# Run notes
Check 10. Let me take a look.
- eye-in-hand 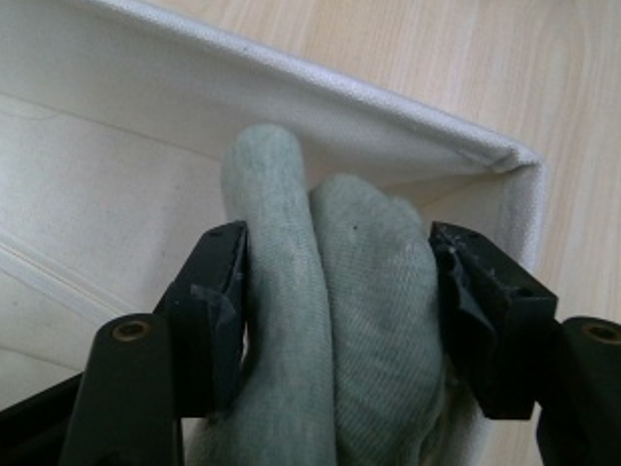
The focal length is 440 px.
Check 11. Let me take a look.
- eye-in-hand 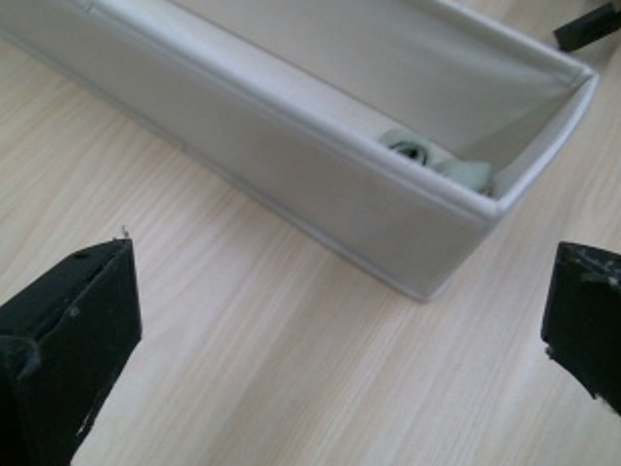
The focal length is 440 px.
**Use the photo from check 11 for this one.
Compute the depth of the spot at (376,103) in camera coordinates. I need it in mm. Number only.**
305

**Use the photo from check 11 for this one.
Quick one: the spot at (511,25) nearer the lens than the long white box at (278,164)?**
No

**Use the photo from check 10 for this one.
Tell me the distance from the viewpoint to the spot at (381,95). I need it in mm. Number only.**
96

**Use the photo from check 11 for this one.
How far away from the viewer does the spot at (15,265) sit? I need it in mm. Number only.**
254

